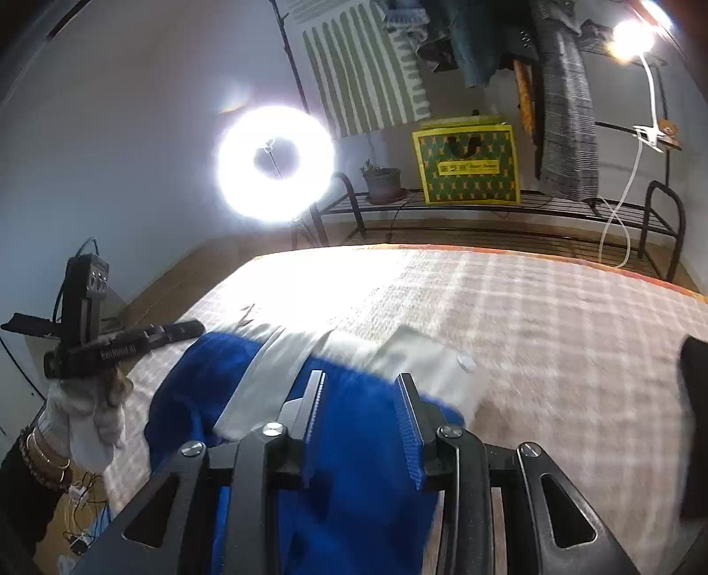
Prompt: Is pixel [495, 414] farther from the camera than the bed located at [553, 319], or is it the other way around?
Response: bed located at [553, 319]

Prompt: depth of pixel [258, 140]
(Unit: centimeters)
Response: 57.6

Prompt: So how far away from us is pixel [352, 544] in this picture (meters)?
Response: 0.116

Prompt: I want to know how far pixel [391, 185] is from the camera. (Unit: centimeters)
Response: 102.0

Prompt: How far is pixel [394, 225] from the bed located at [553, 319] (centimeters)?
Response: 123.7

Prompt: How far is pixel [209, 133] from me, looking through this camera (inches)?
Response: 68.3

